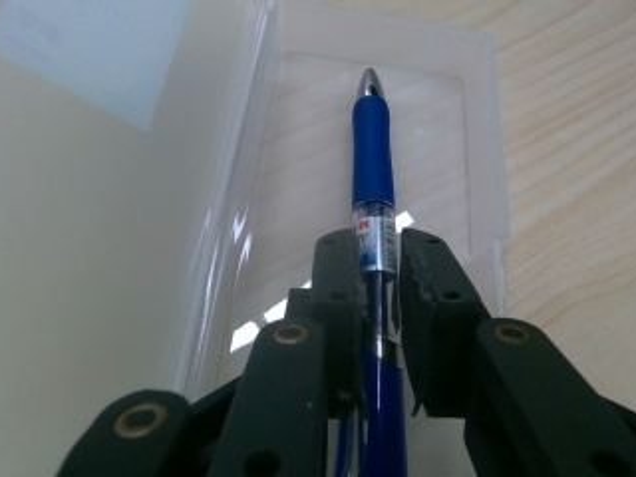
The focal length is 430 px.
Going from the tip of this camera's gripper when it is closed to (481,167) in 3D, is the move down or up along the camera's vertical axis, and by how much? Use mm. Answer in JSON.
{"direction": "up", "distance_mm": 31}

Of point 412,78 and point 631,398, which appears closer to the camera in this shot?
point 631,398

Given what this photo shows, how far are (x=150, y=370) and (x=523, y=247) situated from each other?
112 millimetres

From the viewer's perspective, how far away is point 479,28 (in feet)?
0.55

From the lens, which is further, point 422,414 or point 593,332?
point 593,332

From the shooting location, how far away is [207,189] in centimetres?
12.8

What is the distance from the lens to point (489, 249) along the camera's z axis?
130 millimetres

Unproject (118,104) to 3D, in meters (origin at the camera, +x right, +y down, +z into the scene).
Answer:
(-0.054, -0.036, 0.118)

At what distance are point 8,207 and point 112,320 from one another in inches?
1.77

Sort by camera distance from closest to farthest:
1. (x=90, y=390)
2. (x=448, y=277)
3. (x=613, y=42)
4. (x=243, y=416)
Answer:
(x=243, y=416), (x=448, y=277), (x=90, y=390), (x=613, y=42)

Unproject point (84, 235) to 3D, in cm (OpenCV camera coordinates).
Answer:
(-6.4, -0.1, 12.0)

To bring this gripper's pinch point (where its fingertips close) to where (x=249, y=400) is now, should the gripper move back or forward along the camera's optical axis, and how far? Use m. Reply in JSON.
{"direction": "back", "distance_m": 0.055}

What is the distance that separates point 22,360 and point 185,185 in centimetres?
6.0

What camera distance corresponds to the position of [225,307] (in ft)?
0.38

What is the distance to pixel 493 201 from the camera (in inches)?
5.39

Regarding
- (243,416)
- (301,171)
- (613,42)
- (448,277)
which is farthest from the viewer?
(613,42)

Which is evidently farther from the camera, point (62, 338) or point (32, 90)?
point (32, 90)

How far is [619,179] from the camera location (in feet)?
0.48

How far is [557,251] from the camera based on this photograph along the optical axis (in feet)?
0.43

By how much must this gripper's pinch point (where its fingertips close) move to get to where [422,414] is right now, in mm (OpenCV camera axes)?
(10, 33, -15)

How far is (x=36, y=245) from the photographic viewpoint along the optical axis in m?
0.12

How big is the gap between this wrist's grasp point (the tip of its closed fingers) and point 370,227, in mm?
17

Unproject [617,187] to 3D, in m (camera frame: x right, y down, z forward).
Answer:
(0.104, -0.018, 0.144)

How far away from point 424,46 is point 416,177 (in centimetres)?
5.1

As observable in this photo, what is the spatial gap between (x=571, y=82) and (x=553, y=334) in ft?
0.33

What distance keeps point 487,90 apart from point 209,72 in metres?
0.10

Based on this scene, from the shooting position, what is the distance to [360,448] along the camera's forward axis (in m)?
0.08
